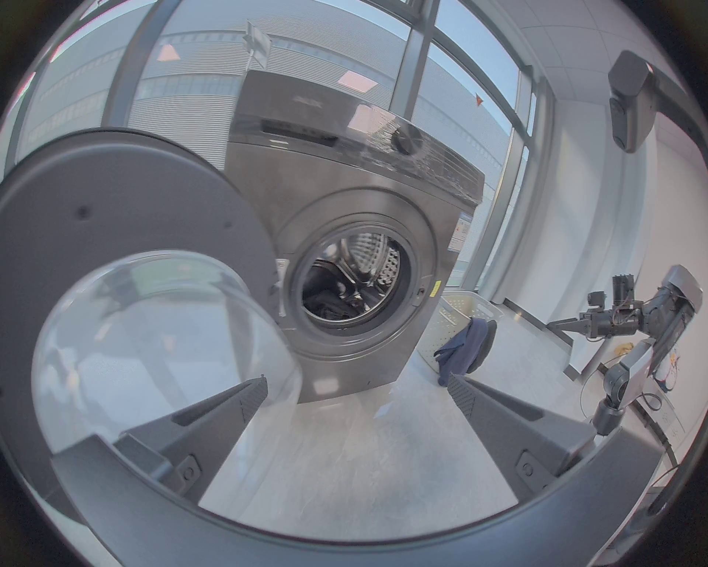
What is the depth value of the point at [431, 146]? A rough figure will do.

33 cm

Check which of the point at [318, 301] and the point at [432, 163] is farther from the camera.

the point at [318, 301]

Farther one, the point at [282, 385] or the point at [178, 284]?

the point at [282, 385]

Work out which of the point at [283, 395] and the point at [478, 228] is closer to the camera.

the point at [283, 395]

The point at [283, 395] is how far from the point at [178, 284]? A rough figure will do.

19 cm

